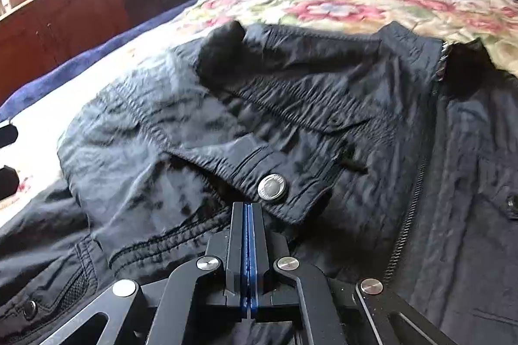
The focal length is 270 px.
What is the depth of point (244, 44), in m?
0.290
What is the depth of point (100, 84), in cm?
37.8
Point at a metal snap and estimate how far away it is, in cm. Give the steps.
Location: (272, 187)
Endpoints: (257, 188), (288, 188)
Size in the image = 288 - 257 = 31 px
Physical size ~ 1.6 cm
Distance from the camera = focal length * physical size / size in the image = 270 * 1.6 / 31 = 13.9 cm
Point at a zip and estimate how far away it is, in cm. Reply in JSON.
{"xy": [415, 195], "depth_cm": 14.5}
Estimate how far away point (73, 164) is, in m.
0.196
